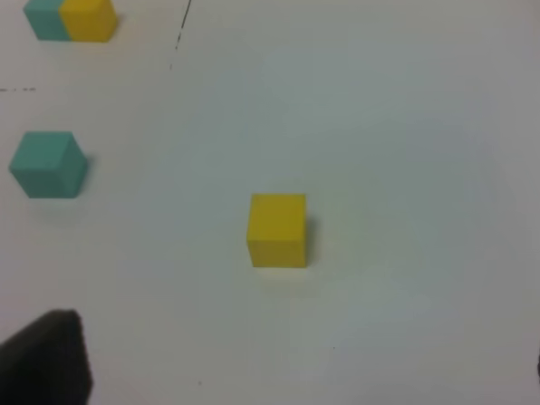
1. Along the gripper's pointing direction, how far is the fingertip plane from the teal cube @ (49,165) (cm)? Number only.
31.0
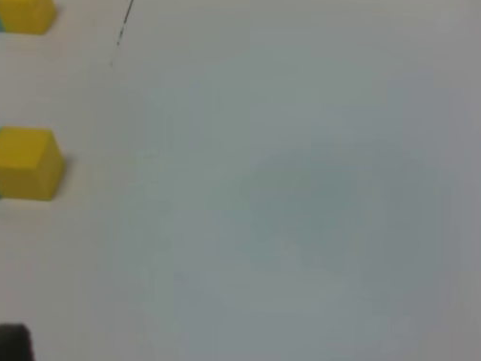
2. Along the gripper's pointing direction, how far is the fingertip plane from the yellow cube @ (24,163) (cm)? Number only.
30.3
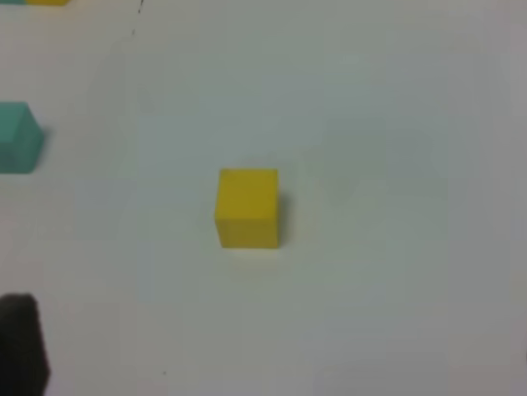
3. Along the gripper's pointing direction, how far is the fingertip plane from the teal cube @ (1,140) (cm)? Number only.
30.8
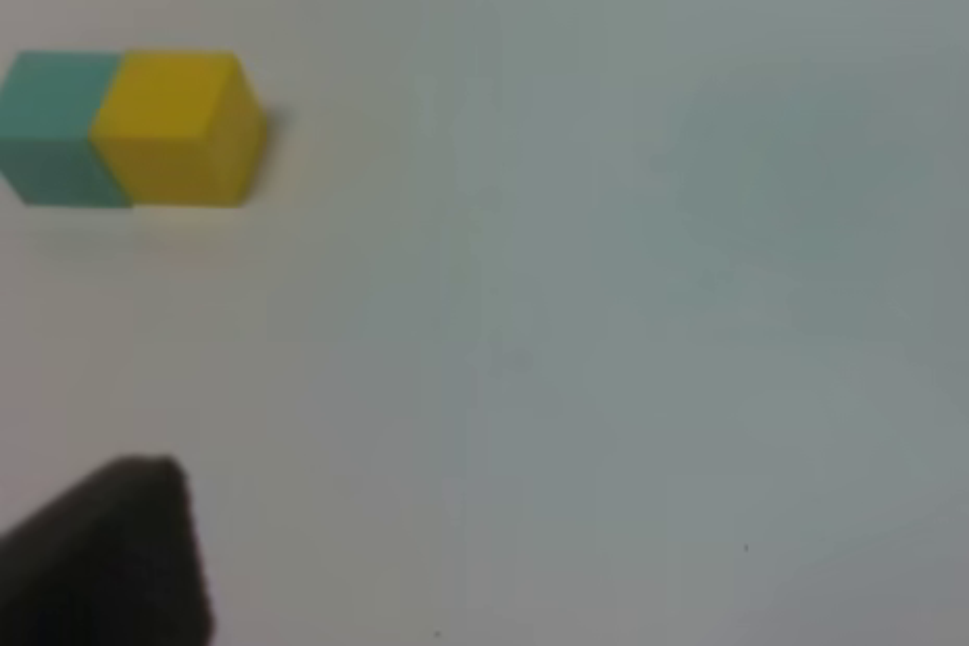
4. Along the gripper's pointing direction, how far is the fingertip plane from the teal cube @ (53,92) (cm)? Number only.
32.0
